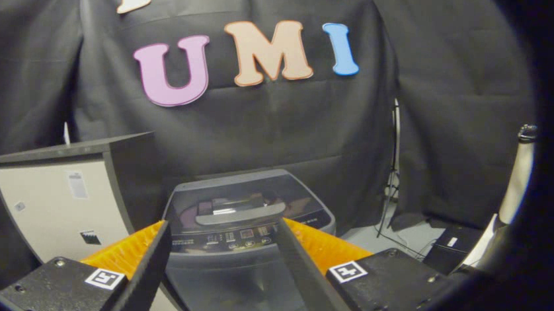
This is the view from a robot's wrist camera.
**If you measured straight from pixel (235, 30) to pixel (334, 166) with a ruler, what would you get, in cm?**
79.0 centimetres

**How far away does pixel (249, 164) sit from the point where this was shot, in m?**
0.876 metres

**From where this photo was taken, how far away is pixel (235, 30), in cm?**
69.1 centimetres

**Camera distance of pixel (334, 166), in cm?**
99.0 centimetres

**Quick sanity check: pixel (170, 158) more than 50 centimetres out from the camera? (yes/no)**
Yes

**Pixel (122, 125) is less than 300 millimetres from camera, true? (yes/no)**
No

